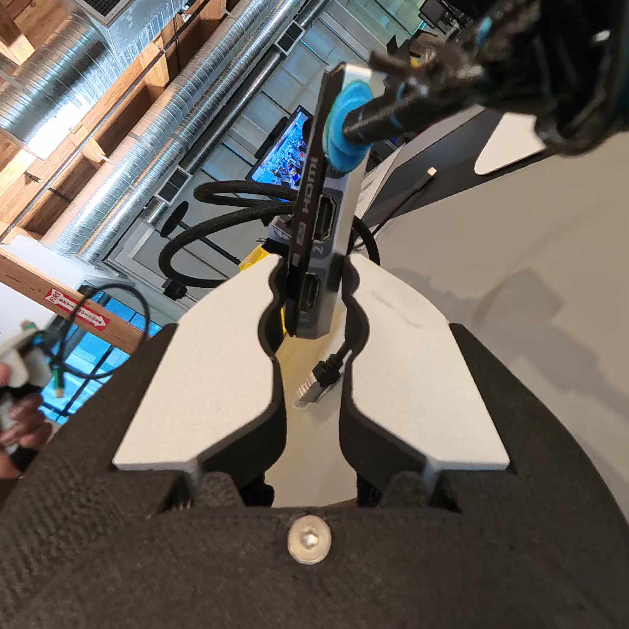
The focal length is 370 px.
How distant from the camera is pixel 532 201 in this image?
218 millimetres

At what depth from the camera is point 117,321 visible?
286.1cm

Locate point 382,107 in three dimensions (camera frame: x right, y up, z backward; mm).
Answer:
(14, 42, -72)

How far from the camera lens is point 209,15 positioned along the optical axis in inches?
176.28

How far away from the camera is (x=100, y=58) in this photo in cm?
218.6

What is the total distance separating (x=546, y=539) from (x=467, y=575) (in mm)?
16

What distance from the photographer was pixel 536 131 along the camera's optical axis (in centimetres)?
5.9

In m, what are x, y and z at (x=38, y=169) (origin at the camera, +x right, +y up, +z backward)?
(-2.871, 1.532, -3.759)

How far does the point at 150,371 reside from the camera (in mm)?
82

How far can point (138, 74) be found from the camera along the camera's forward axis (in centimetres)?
395.0

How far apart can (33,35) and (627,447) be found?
3.874m

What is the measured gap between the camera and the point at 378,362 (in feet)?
0.275

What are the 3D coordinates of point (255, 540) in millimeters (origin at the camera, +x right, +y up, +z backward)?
(-8, -30, -53)

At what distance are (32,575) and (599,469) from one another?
5.50 inches

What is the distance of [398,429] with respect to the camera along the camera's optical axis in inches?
2.77

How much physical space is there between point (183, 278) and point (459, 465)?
0.573 feet
